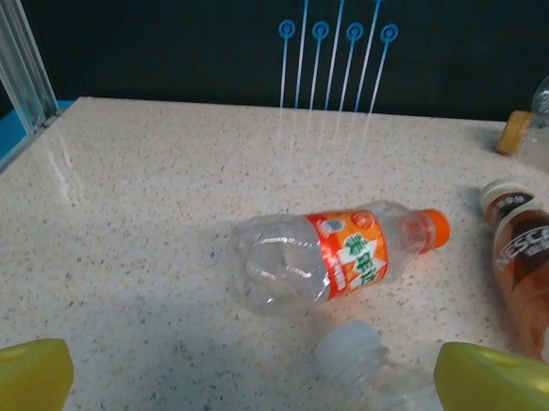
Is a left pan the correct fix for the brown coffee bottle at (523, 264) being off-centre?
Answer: no
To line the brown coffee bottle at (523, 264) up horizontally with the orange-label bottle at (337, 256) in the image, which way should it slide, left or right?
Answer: left
